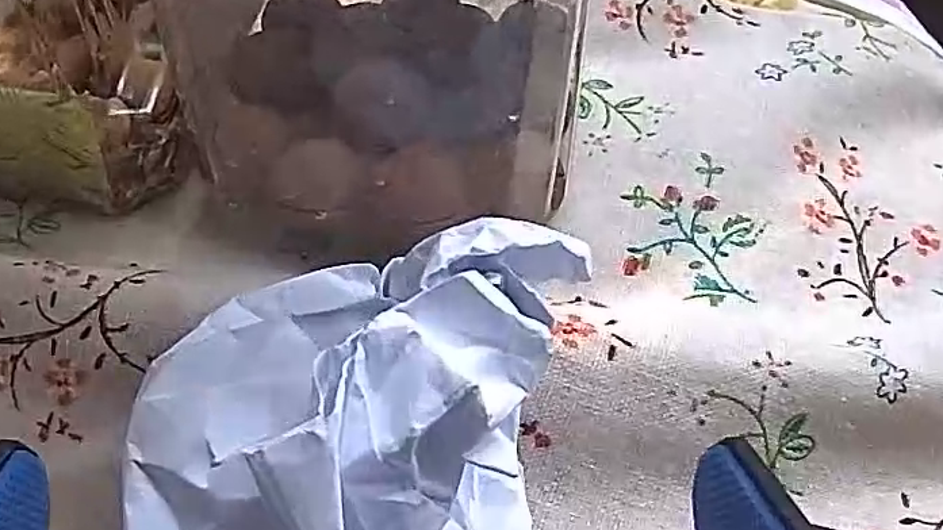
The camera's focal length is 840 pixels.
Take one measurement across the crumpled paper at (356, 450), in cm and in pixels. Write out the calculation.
Real span ~ 7.1 cm
Opposite edges: (134, 404), (526, 486)
Span in pixels = sqrt((526 - 134)**2 + (486 - 404)**2) = 400 px
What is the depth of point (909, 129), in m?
0.223
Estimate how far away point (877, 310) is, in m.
0.186
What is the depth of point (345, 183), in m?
0.196
